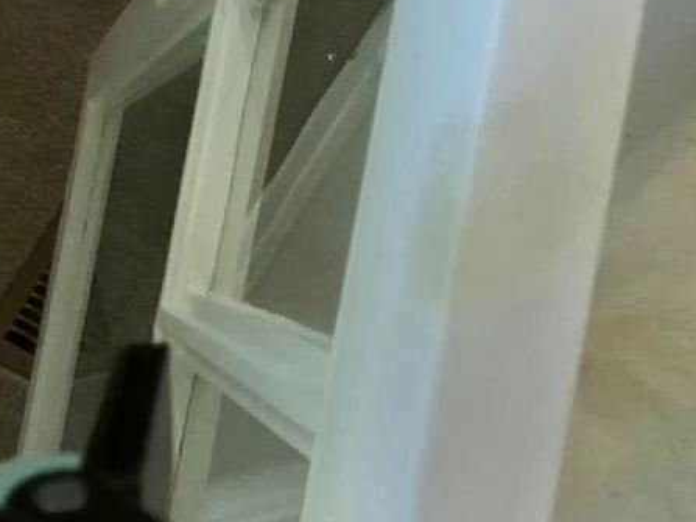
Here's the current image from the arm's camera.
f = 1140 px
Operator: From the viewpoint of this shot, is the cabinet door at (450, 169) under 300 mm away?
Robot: Yes
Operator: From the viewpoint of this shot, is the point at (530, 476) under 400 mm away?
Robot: Yes
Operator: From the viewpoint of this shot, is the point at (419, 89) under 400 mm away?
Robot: Yes
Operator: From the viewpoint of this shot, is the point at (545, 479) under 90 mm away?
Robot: No
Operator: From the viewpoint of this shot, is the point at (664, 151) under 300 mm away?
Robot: No
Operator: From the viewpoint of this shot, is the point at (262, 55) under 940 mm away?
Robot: Yes
